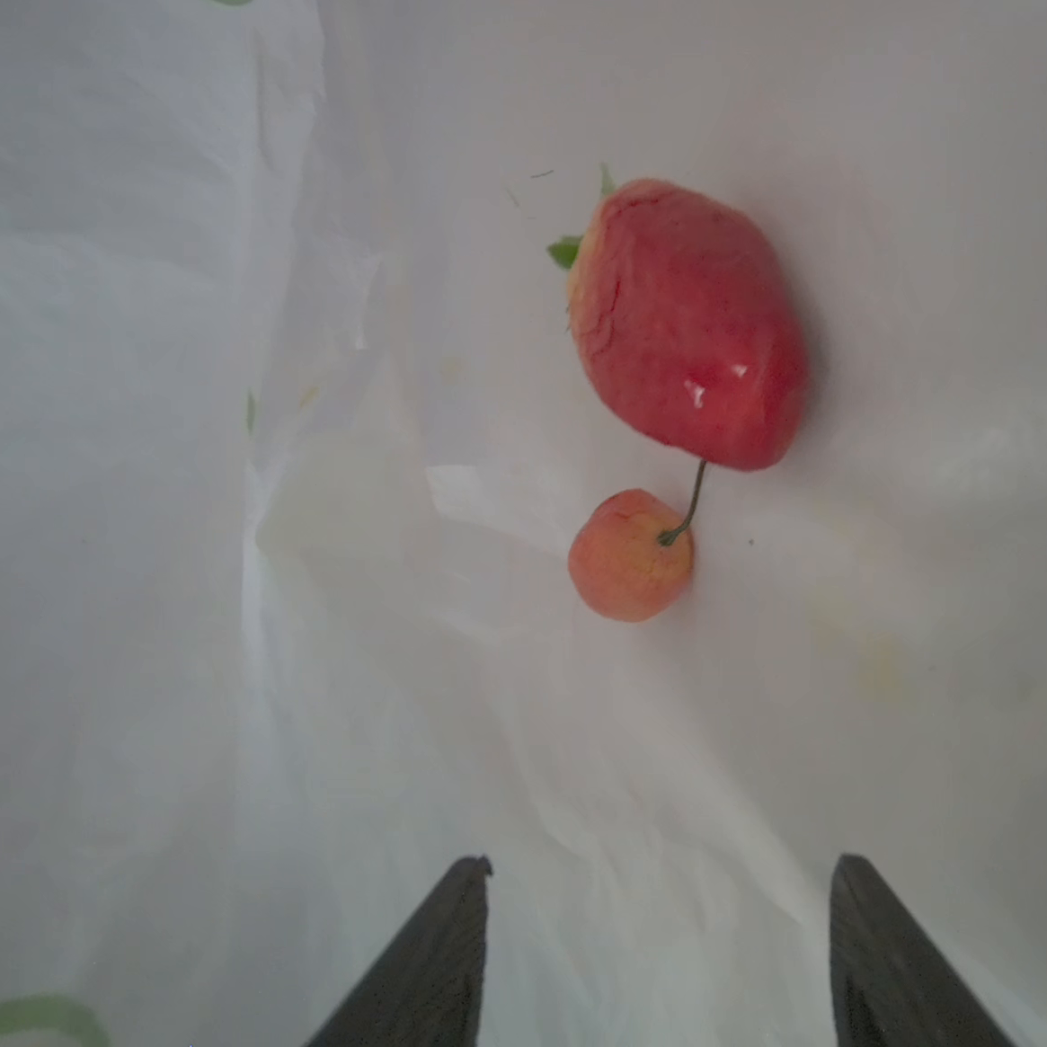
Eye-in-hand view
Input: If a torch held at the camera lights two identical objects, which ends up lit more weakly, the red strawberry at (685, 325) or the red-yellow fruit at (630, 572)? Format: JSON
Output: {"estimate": "the red-yellow fruit"}
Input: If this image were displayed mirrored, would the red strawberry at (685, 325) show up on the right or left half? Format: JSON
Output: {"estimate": "left"}
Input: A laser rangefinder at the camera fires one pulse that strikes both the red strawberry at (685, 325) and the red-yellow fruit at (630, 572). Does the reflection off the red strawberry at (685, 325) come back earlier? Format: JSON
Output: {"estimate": "yes"}
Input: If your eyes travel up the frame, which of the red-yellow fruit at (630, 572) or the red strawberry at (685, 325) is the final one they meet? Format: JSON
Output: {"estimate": "the red strawberry"}
